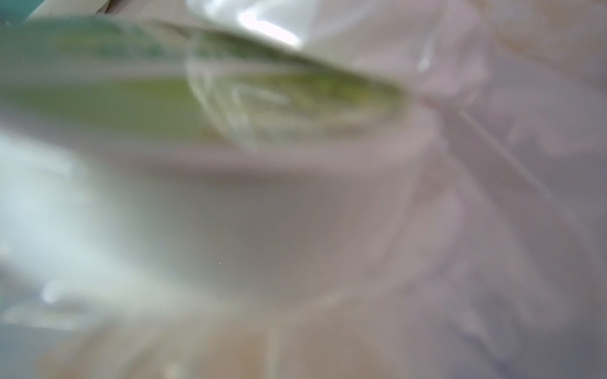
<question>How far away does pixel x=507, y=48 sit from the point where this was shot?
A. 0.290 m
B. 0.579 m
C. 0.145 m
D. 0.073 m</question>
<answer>C</answer>
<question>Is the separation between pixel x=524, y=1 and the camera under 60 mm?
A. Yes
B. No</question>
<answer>B</answer>
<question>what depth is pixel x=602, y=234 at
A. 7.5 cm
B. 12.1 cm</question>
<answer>B</answer>
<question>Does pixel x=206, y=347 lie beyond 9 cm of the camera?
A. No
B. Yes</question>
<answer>B</answer>
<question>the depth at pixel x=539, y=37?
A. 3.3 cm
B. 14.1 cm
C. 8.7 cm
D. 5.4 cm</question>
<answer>B</answer>
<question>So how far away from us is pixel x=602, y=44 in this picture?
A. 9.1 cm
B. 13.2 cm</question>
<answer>B</answer>
